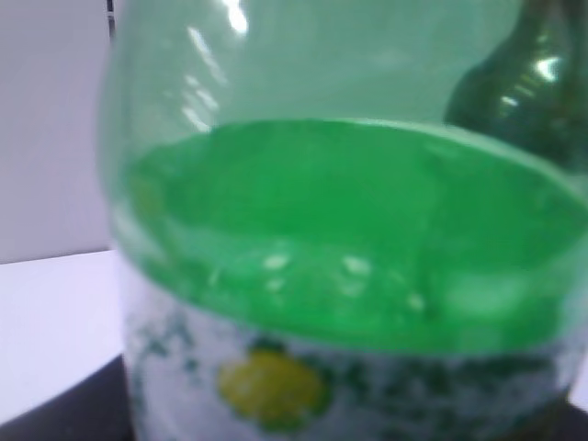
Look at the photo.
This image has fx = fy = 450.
Tell me if the point at (75,33) is farther away than the point at (81,362). (yes/no) yes
What's the 3D distance the point at (80,262) to the point at (73,371)? Report lengths in millimeters. 77 mm
Checking: how far is the point at (44,125) from my camera right now? Report lengths in millimeters. 270 mm
